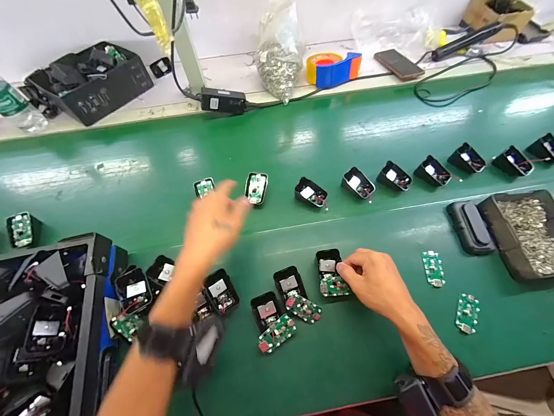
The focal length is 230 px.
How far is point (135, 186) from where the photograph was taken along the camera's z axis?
56.6 cm

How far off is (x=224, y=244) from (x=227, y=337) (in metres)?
0.18

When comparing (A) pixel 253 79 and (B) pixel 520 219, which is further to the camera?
(A) pixel 253 79

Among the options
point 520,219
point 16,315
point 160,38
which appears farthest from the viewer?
point 520,219

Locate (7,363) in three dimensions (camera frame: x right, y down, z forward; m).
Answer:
(-0.353, 0.204, 0.307)

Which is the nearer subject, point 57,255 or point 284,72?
point 57,255

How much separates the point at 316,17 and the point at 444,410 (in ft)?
3.46

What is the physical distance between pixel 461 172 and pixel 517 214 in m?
0.13

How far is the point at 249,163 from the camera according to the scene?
729 millimetres

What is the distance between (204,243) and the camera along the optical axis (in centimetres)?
29.3

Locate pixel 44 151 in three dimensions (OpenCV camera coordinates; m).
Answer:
(-0.675, -0.163, 0.677)

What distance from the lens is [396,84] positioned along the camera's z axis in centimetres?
68.7

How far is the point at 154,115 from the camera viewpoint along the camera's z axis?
0.67 m

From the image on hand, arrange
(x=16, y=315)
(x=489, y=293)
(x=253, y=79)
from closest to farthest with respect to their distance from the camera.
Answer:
(x=16, y=315) → (x=489, y=293) → (x=253, y=79)

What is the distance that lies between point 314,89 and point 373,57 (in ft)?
0.90

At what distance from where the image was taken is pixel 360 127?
62.6cm

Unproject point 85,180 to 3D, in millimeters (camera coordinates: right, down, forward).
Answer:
(-469, -68, 571)

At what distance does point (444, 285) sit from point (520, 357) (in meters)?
0.13

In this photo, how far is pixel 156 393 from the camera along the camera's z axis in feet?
0.85

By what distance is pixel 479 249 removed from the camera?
1.431 feet

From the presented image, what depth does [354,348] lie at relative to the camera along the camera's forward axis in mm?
393

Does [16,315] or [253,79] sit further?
[253,79]

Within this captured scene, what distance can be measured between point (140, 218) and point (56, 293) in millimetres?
225
